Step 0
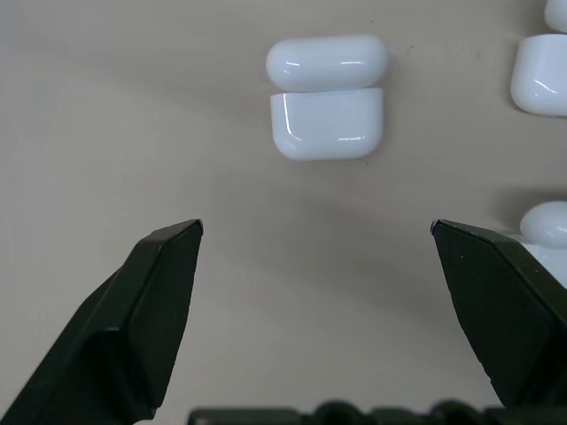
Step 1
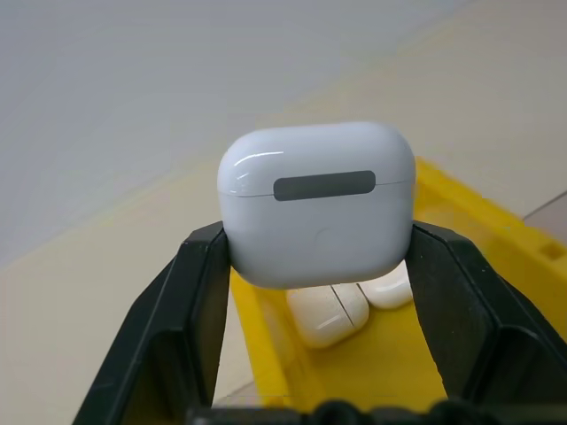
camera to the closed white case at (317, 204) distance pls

~8.4 cm

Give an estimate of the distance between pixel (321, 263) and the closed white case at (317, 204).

~1.6 cm

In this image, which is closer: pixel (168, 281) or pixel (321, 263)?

pixel (168, 281)

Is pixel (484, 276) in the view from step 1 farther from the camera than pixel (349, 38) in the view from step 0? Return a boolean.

false

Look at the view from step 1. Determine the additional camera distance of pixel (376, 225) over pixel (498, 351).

~2.6 cm

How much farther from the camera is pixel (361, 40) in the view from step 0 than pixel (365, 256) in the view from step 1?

4.7 cm

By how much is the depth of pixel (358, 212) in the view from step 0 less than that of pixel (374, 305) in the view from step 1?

3.4 cm

